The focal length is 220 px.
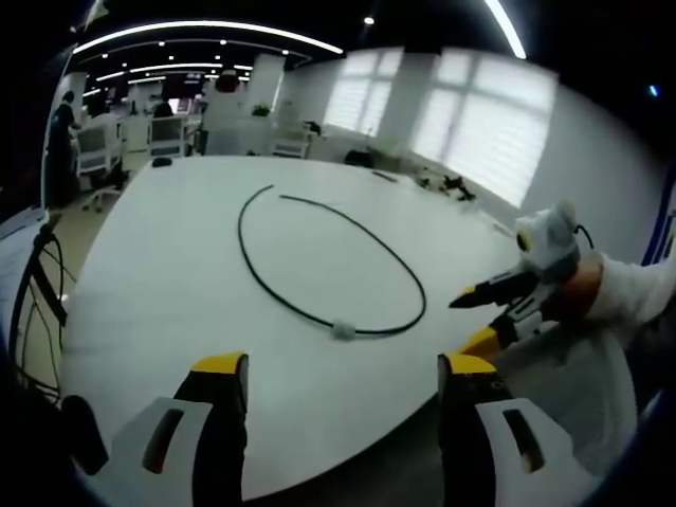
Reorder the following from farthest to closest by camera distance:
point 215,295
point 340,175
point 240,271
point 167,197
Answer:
point 340,175, point 167,197, point 240,271, point 215,295

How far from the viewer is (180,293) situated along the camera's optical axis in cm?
27.1

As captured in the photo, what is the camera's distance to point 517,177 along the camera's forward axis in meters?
1.613

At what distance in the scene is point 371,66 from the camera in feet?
8.953

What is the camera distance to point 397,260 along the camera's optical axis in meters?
0.520

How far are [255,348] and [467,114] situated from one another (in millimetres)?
2834

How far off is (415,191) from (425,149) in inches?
61.10

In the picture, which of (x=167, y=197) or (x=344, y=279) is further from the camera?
(x=167, y=197)

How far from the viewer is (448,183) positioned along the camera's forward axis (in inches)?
63.14

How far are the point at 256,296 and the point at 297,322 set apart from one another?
0.247 ft

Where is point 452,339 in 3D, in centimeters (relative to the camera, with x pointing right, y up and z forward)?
(20.4, -15.3, 34.2)

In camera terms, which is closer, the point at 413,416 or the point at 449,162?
the point at 413,416

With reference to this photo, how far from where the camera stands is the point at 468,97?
1795mm

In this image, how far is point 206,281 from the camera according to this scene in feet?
1.016

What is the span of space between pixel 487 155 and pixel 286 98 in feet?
16.020

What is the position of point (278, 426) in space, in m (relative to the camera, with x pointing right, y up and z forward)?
(-0.062, -0.178, 0.175)

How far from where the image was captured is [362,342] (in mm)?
300

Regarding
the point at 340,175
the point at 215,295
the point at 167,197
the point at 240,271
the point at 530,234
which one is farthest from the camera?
the point at 340,175

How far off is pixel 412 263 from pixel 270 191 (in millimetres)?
484

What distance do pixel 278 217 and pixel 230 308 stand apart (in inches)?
12.12

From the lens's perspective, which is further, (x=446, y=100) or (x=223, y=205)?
(x=446, y=100)

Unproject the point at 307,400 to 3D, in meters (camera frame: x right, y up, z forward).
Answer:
(-0.035, -0.164, 0.209)

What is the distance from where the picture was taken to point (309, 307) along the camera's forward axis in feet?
1.087
